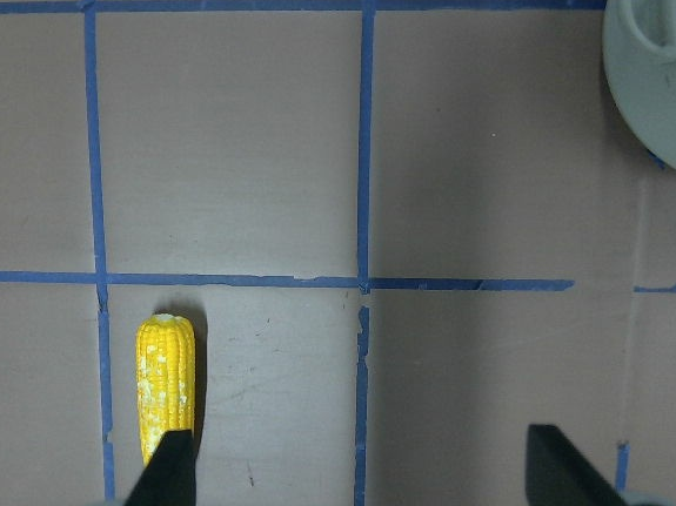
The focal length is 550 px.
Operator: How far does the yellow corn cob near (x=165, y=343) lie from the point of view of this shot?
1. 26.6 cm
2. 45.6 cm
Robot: 2. 45.6 cm
